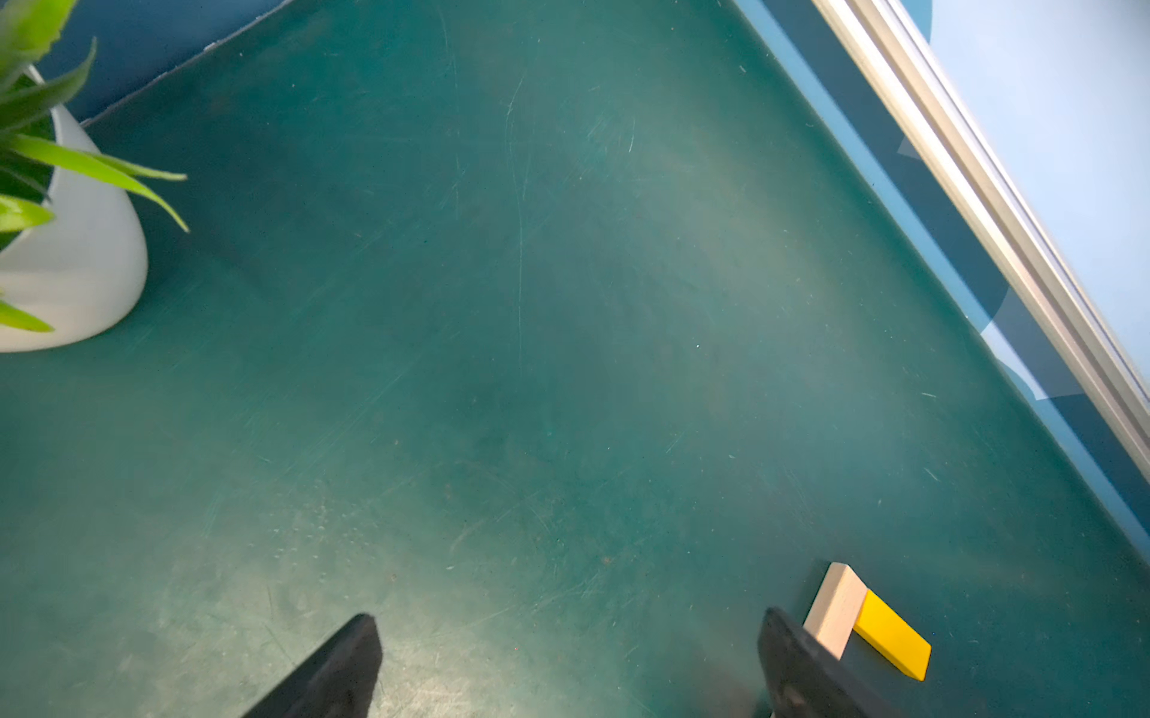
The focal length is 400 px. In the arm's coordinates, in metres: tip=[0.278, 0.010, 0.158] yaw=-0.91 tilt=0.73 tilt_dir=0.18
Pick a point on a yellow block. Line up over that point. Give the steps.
Yellow block: at (880, 626)
Where the gripper would land: (472, 508)
Gap right in the picture ~ 0.317 m
Gap up in the picture ~ -0.101 m
Picture right, in the arm's axes = (cos(yaw), sin(yaw)) = (cos(-0.91), sin(-0.91)) = (0.614, -0.790)
Picture up, in the arm's axes = (-sin(yaw), cos(yaw)) = (0.790, 0.614)
Move = gap right * picture right + gap up * picture up = 0.317 * (0.614, -0.790) + (-0.101) * (0.790, 0.614) = (0.115, -0.312) m
Target = tip + move = (0.278, 0.010) + (0.115, -0.312) = (0.393, -0.302) m
Length of the move = sqrt(0.115**2 + (-0.312)**2) = 0.333 m
Lined up already (within 0.02 m)? 0.333 >= 0.02, so no
